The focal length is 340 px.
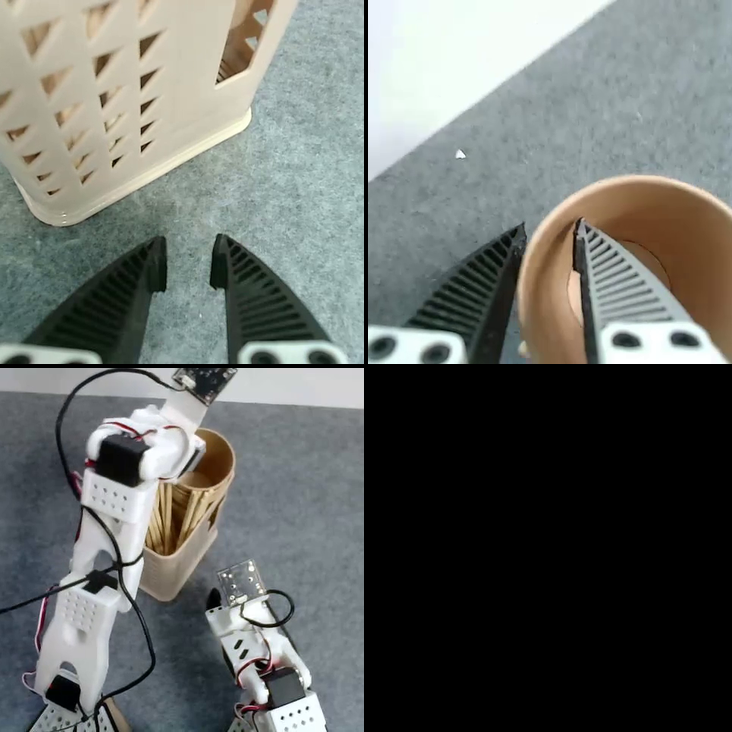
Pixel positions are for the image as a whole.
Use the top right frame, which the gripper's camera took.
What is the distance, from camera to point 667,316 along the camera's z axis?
0.084 meters

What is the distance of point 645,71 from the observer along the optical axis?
36.1cm

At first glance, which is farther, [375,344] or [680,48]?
[680,48]

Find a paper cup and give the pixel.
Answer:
[705,227]

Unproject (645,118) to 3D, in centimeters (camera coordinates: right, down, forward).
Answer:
(9.4, -6.2, 34.2)

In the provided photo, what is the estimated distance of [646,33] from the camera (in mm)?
377

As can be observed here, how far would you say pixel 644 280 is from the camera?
3.80 inches

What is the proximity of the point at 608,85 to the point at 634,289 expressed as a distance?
304 mm

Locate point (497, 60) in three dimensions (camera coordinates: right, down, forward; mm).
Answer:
(-58, -132, 372)

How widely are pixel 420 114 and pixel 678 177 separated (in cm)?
26.8

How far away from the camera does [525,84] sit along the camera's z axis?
39.0 cm

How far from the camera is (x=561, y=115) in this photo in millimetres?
366

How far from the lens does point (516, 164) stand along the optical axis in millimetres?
356

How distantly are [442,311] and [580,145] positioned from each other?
0.902 ft

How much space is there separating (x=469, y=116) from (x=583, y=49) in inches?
5.94

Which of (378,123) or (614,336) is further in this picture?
(378,123)

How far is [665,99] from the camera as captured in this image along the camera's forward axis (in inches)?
13.58
